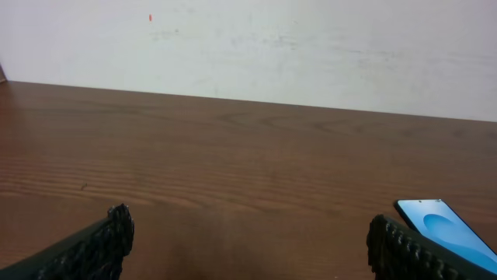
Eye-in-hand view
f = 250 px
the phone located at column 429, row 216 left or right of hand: right
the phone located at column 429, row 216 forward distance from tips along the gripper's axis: 17.9 cm
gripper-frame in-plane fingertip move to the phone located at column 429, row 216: right by 23.3 cm, down by 16.0 cm
